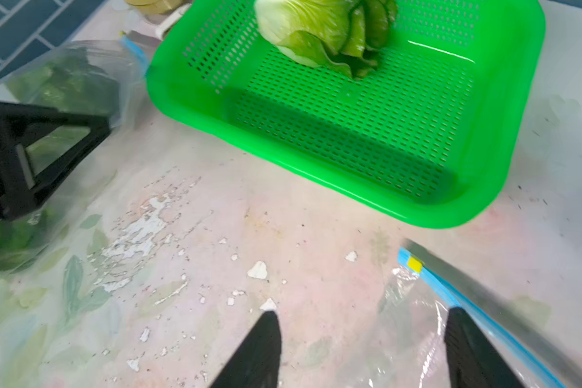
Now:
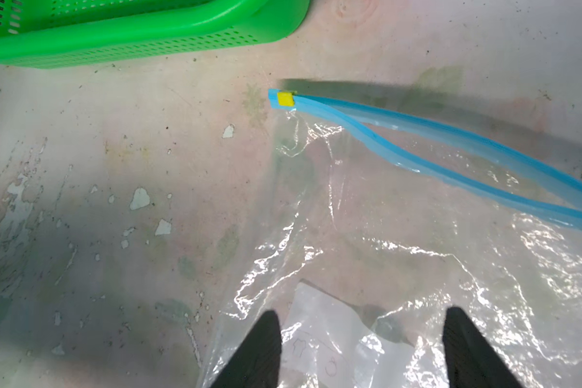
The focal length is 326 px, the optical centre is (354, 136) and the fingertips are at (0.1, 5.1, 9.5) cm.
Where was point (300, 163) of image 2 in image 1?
[401, 314]
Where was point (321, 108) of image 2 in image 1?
[438, 286]
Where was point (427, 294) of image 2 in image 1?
out of view
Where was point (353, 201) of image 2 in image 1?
[436, 372]
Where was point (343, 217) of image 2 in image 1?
[425, 381]
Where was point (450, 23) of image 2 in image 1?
[550, 269]
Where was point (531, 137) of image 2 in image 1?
out of view
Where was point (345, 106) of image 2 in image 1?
[456, 294]
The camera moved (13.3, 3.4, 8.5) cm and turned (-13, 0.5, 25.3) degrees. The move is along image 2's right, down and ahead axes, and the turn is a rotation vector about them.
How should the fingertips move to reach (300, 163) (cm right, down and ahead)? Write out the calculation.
Same point in image 1: (401, 314)
Lens distortion: small
Without the rotation = (401, 314) rotated by (13, -0.5, -25.3) degrees = (445, 197)
Parallax in x = 445 - 300 = 145 px
Pixels from centre = 445 - 354 = 91 px
Depth = (focal length × move right - pixels from centre × move ahead) / parallax = (326 × 13.3 - 91 × 8.5) / 145 = (4335.8 - 773.5) / 145 = 3562.3 / 145 = 24.6 cm
Right of the camera = (x - centre x) × depth / focal length = (300 - 354) × 24.6 / 326 = -4.1 cm
Down from the camera = (y - centre y) × depth / focal length = (163 - 136) × 24.6 / 326 = 2.0 cm
From the fingertips = (right, down, depth) - fingertips = (-4.1, 2.0, 24.6) - (0.1, 5.1, 9.5) = (-4.2, -3.1, 15.1) cm
Would the fingertips close on that exact spot? no
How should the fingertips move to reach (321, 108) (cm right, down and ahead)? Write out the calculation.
Same point in image 1: (438, 286)
Lens distortion: small
Without the rotation = (438, 286) rotated by (13, -0.5, -25.3) degrees = (467, 160)
Parallax in x = 467 - 321 = 146 px
Pixels from centre = 467 - 354 = 113 px
Depth = (focal length × move right - pixels from centre × move ahead) / parallax = (326 × 13.3 - 113 × 8.5) / 146 = (4335.8 - 960.5) / 146 = 3375.3 / 146 = 23.1 cm
Right of the camera ≈ -2.3 cm
Down from the camera ≈ -1.8 cm
From the fingertips = (right, down, depth) - fingertips = (-2.3, -1.8, 23.1) - (0.1, 5.1, 9.5) = (-2.4, -6.9, 13.6) cm
Would the fingertips close on that exact spot? no
